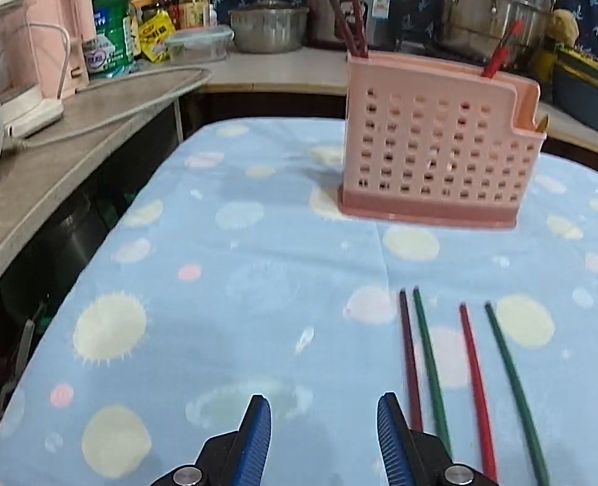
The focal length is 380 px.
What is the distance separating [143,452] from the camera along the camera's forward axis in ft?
0.596

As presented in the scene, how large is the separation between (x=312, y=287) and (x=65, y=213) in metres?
0.418

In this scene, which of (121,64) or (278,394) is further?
(121,64)

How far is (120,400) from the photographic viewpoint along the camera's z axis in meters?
0.208

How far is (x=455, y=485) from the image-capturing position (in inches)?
2.46

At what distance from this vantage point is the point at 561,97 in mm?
676

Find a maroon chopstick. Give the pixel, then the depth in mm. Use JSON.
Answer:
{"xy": [411, 373], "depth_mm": 221}

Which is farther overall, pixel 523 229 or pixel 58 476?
pixel 523 229

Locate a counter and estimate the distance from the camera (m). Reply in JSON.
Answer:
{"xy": [12, 199], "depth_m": 0.290}

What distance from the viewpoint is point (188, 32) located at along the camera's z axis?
764mm

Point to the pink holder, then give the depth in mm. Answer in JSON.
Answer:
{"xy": [437, 151], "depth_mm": 309}

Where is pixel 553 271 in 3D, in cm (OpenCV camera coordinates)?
(23.7, 1.8, 29.7)

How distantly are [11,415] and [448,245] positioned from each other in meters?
0.382

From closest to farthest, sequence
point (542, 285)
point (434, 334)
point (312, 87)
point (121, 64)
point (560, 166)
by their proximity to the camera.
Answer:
point (434, 334), point (542, 285), point (560, 166), point (312, 87), point (121, 64)

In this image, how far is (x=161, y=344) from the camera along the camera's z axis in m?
0.242

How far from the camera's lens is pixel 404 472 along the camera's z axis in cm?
7.5

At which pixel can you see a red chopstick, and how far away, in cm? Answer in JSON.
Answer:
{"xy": [476, 385], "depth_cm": 21.1}

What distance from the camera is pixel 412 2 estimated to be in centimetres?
97.7

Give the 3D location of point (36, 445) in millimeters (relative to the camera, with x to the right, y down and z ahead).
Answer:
(-176, 121, 176)

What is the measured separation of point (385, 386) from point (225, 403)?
9.9cm

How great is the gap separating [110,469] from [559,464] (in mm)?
274
